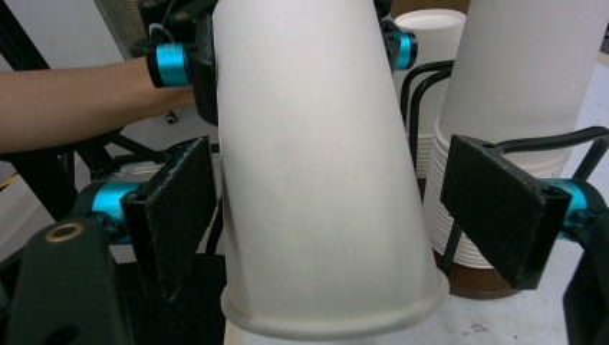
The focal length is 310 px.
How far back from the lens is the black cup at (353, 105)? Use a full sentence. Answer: No black cup in view, so I can't say.
